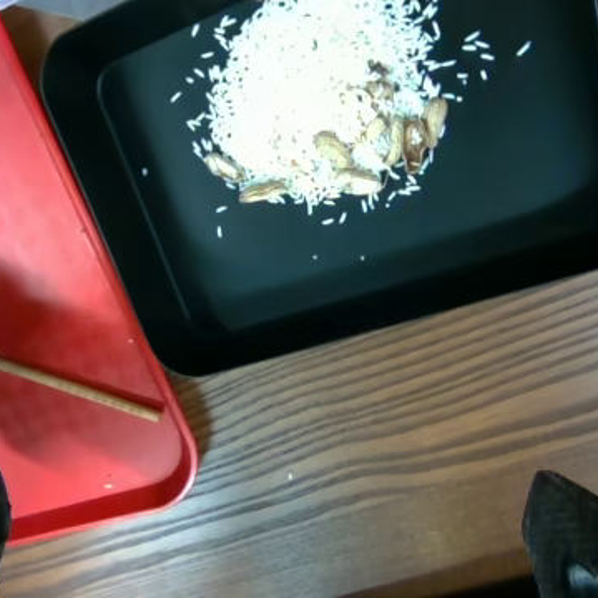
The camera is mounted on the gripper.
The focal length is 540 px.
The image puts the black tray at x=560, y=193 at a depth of 0.27 m.
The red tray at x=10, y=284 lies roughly 0.30 m from the fingertips.
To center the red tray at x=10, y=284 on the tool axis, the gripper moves 0.17 m left and 0.06 m down.
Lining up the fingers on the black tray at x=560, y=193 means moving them 0.15 m right and 0.01 m up.
